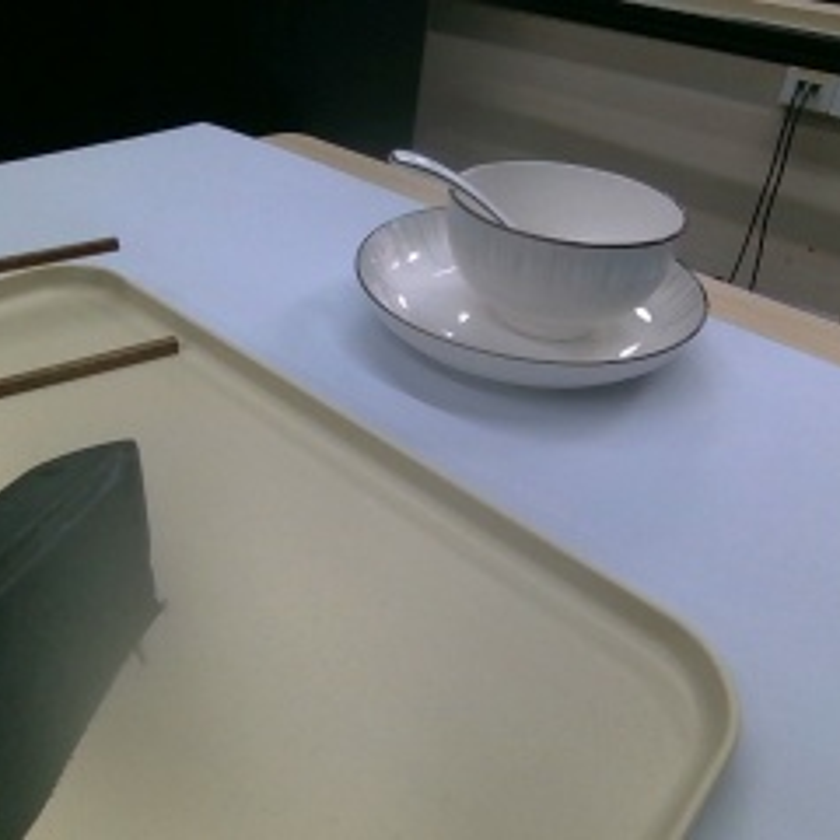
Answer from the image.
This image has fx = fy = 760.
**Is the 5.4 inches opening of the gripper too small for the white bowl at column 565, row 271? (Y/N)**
N

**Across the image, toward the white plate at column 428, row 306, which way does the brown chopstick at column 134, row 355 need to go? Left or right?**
right

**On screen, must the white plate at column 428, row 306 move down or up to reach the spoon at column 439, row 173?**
up

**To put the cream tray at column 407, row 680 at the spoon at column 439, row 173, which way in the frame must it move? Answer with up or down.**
up

